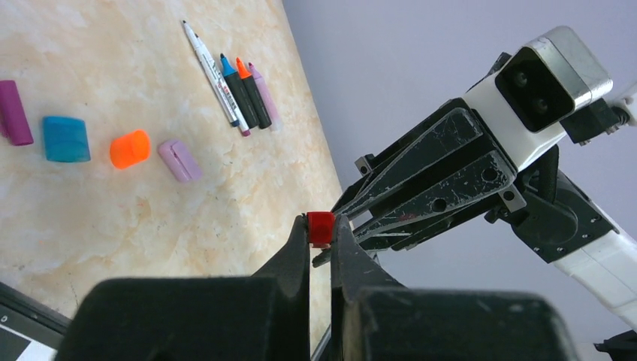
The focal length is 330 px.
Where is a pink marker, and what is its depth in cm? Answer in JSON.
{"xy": [259, 80], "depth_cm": 46.3}
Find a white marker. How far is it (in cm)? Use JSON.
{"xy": [213, 74], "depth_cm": 38.8}
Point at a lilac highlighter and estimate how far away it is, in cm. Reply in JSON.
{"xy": [173, 150], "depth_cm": 30.4}
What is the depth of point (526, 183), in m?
0.253
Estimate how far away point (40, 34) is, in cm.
24.0
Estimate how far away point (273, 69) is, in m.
0.535
